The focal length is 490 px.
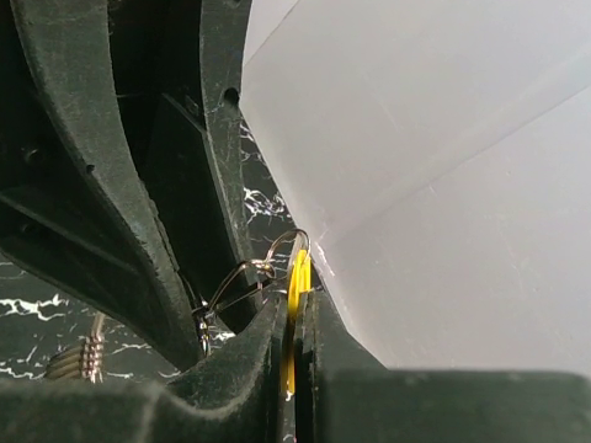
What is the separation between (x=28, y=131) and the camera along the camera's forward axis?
0.467 ft

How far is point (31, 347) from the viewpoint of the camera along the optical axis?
1.533 ft

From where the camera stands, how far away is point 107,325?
1.737 feet

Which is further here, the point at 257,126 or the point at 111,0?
the point at 257,126

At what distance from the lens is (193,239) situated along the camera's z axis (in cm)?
17.4

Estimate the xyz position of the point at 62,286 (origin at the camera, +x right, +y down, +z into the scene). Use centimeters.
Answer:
(-7.5, 2.1, 15.8)

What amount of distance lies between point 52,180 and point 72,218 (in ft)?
0.050

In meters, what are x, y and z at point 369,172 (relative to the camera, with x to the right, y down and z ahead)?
(0.123, -0.080, 0.797)

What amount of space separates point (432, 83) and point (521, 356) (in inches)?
16.49

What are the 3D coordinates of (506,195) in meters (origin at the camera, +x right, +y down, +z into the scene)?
(0.296, -0.037, 0.664)

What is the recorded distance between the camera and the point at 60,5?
0.114 meters

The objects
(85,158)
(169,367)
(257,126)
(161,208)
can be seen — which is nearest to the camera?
(85,158)

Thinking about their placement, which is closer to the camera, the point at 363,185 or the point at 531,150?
the point at 531,150

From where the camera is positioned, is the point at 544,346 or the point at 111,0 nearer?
the point at 111,0

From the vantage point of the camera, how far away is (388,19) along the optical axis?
0.770 metres

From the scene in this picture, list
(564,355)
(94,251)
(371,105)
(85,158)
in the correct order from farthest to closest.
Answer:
1. (371,105)
2. (564,355)
3. (94,251)
4. (85,158)

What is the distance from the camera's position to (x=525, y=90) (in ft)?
2.122

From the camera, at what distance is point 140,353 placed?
0.537 metres

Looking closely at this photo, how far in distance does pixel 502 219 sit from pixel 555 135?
0.129 meters

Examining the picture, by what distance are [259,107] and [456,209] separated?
1.426 feet

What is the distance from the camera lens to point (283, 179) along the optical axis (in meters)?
0.894

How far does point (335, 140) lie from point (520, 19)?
0.331 m

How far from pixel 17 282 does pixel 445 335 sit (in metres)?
0.565
